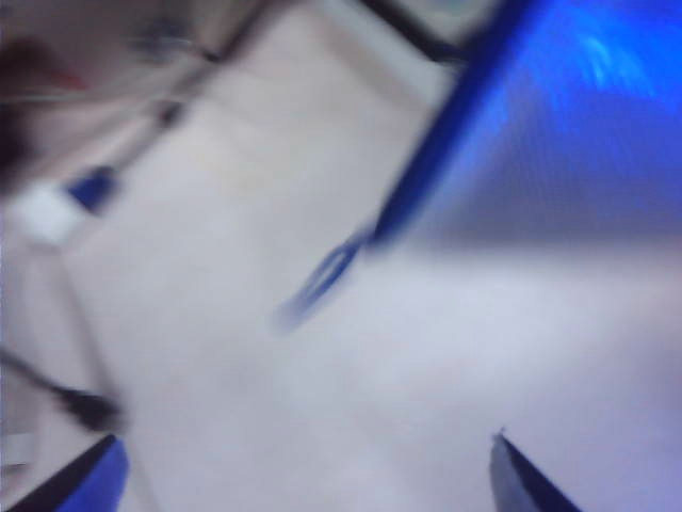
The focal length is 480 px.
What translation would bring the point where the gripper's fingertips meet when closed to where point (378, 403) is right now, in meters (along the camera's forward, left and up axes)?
(0.204, -0.027, -0.052)

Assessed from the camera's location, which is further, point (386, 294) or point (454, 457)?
point (386, 294)

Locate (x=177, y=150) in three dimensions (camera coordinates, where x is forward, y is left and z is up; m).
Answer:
(0.422, 0.150, 0.093)

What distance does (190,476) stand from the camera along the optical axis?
1.001ft

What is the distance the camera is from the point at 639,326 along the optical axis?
285 mm

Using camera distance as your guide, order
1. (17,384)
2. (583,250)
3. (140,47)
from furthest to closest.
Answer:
(140,47)
(17,384)
(583,250)

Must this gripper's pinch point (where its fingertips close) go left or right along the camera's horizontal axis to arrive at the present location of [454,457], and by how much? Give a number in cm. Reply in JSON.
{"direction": "right", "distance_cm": 6.9}

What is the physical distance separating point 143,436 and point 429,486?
188 mm

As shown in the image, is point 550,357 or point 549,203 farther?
point 549,203

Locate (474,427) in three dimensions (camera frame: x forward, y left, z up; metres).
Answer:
(0.282, -0.072, -0.098)

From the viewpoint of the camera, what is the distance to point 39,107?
476 mm

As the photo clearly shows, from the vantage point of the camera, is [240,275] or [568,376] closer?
[568,376]

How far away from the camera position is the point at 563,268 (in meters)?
0.309

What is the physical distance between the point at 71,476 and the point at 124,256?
0.336m

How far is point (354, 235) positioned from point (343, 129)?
0.098 meters

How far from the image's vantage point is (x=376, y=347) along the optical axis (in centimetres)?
31.3

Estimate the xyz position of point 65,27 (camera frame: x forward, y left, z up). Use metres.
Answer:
(0.411, 0.241, 0.195)

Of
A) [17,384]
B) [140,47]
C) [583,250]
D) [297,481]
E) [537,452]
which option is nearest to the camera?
[537,452]

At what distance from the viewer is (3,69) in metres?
0.465

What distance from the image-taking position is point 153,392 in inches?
13.13

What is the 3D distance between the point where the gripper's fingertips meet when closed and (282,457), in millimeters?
222

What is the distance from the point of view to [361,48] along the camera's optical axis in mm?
426

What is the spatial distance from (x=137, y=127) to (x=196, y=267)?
16.4 centimetres

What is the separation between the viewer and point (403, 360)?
1.005ft

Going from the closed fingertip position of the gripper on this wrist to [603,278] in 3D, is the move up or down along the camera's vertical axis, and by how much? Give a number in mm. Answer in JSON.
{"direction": "up", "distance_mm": 25}

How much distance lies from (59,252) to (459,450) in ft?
1.139

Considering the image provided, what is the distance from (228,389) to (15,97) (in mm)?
376
